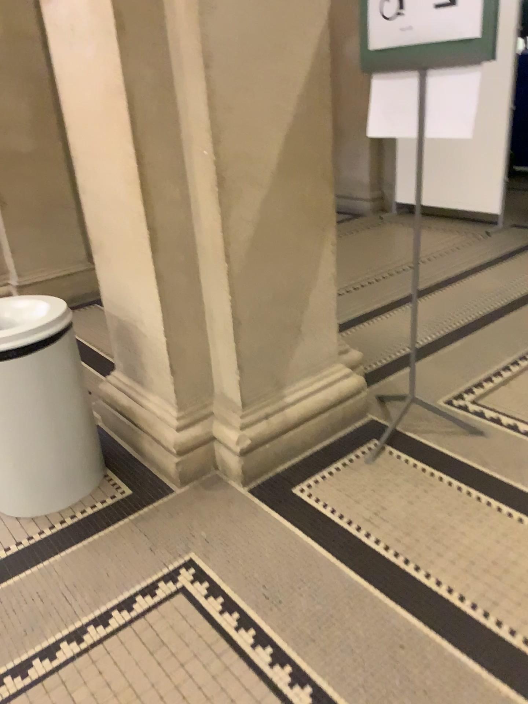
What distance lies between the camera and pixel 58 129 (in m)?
4.07

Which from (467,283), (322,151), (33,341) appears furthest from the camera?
(467,283)

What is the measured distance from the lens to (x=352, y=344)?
3.40 meters

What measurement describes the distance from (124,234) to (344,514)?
1.29 meters

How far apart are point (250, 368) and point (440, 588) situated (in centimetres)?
99

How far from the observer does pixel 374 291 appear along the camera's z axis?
164 inches

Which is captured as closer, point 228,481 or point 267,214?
point 267,214

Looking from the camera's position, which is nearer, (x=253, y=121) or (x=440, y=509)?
(x=253, y=121)

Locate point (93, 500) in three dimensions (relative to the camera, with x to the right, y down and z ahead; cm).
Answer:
(-67, 59, 228)

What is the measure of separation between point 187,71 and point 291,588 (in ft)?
5.38

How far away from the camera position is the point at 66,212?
4.27 m

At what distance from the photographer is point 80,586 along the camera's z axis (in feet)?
6.14

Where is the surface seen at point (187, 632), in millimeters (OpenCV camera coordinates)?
(-225, 813, 1684)

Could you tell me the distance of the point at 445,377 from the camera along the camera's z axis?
2953 mm

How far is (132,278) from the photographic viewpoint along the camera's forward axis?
7.21ft

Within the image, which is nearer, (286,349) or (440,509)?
(440,509)

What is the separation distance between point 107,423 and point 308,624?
139cm

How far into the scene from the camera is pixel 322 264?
2.30 meters

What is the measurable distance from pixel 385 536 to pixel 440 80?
5.04 ft

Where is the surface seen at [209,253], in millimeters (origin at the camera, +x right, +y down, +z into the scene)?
(-198, -342, 2064)

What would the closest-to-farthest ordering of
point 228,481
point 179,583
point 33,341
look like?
point 179,583, point 33,341, point 228,481

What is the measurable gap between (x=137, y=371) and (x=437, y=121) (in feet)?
5.00

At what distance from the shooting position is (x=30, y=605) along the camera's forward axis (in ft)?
5.95
